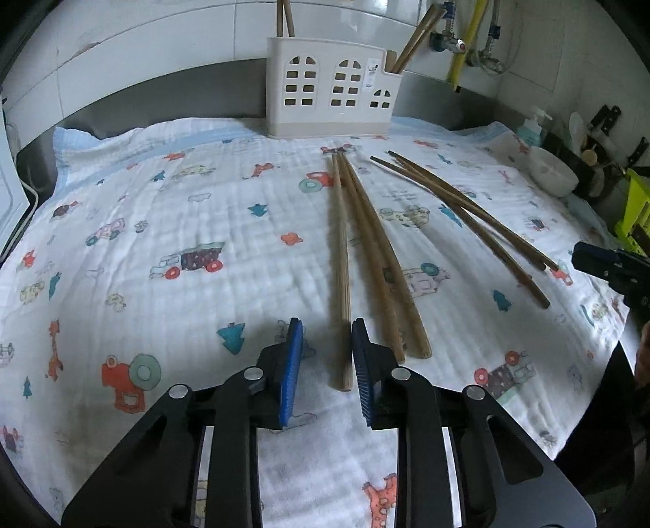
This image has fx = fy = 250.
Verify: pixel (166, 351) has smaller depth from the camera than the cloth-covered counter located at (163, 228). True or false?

true

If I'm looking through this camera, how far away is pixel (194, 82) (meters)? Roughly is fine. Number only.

0.26

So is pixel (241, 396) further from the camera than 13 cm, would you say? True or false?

false

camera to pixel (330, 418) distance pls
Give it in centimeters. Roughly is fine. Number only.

10

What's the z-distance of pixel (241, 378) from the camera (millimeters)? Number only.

72

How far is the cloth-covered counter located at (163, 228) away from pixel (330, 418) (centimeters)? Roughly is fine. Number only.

18

